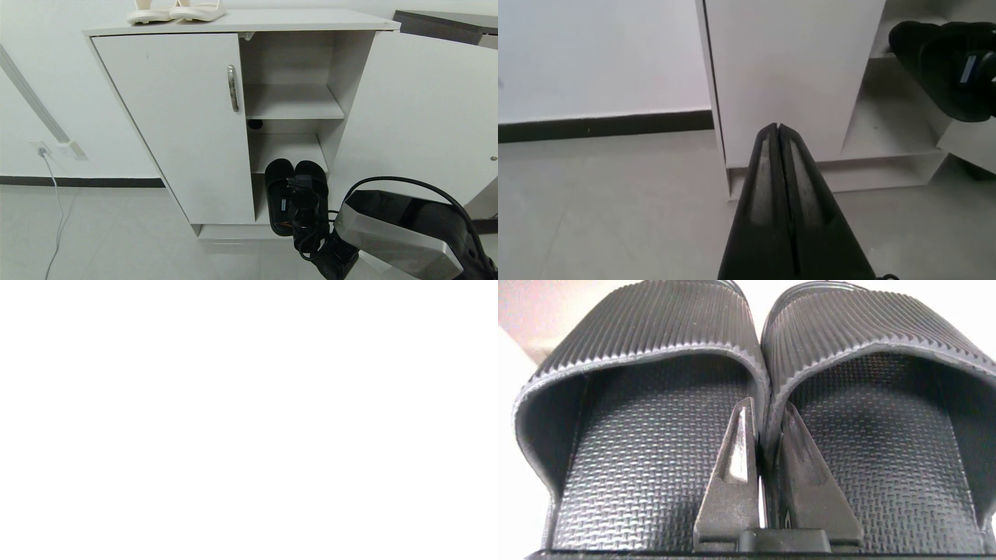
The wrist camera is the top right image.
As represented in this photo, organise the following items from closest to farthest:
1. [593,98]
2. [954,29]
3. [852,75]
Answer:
[954,29], [852,75], [593,98]

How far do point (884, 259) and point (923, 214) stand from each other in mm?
137

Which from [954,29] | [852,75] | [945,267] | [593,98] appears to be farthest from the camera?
[593,98]

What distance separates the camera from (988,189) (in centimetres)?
60.4

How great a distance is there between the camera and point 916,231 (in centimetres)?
55.2

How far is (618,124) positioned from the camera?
69.2 centimetres

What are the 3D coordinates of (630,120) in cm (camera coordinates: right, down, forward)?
(-27.0, -4.4, 68.7)

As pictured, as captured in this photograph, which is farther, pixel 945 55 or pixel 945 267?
pixel 945 267

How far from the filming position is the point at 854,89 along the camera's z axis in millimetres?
411

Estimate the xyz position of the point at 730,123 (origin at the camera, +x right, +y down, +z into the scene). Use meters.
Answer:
(-0.024, -0.024, 0.436)

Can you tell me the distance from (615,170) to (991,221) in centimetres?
79.0

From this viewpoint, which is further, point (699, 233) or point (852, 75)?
point (699, 233)

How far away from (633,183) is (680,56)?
28.6cm

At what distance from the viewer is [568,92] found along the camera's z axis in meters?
0.639

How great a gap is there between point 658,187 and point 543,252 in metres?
0.237

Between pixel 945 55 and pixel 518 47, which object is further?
pixel 518 47

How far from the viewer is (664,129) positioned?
71.3 centimetres

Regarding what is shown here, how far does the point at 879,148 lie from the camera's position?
52.8cm

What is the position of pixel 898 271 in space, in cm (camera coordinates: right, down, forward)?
(26.9, 23.3, 50.6)

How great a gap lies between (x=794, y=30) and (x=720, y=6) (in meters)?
0.088

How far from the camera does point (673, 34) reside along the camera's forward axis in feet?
1.858

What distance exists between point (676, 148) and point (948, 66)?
1.784ft

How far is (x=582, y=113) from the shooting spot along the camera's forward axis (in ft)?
2.215
